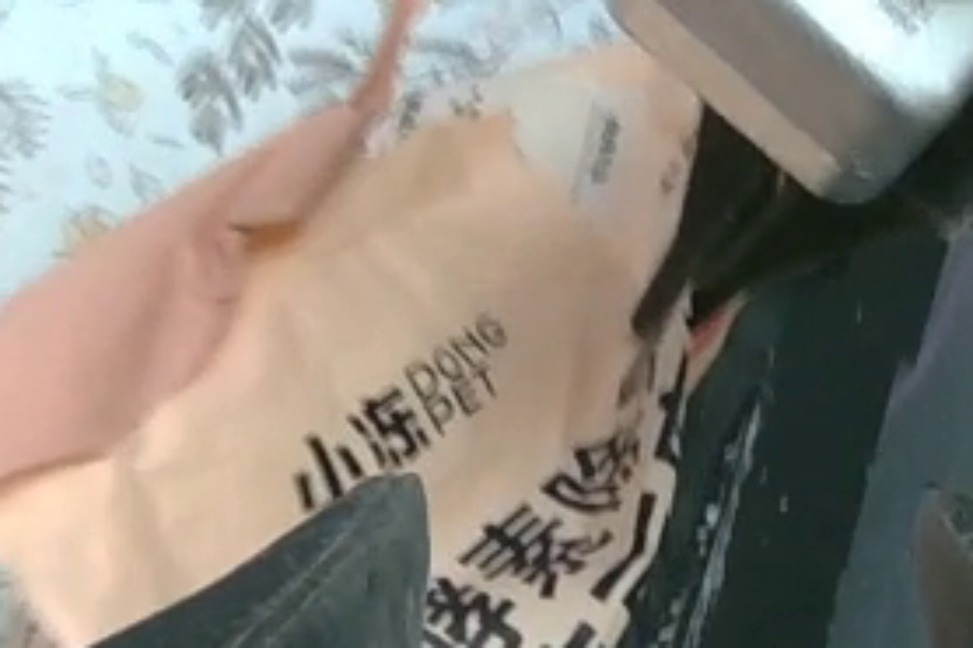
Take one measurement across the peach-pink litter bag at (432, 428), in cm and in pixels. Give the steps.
Physical size ≈ 11.2 cm
Edge pixels: (182, 189), (624, 613)
Size in pixels = √((624 − 182)² + (613 − 189)²) = 612 px
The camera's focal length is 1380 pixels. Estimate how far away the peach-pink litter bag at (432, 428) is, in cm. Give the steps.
Depth = focal length × physical size / size in pixels = 1380 × 11.2 / 612 = 25.3 cm
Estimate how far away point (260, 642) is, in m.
0.099
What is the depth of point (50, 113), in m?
0.391
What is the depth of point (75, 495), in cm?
21.0
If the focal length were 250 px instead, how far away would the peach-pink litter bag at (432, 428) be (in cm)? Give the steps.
Depth = focal length × physical size / size in pixels = 250 × 11.2 / 612 = 4.6 cm
